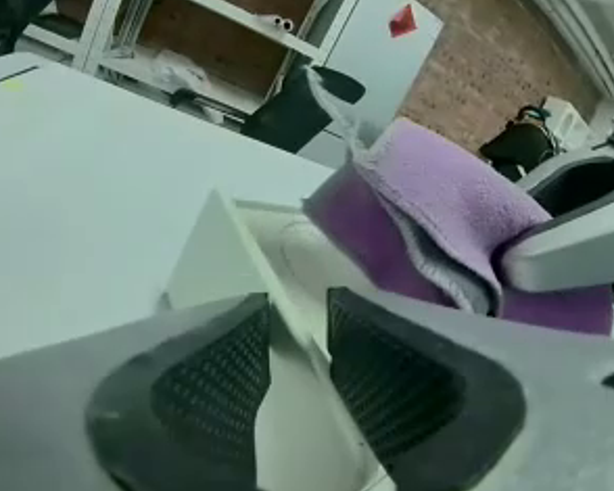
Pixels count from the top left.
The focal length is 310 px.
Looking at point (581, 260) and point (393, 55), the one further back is point (393, 55).
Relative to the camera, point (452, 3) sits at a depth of 181cm.
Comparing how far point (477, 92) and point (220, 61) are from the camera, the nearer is point (220, 61).
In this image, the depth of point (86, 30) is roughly 94cm.
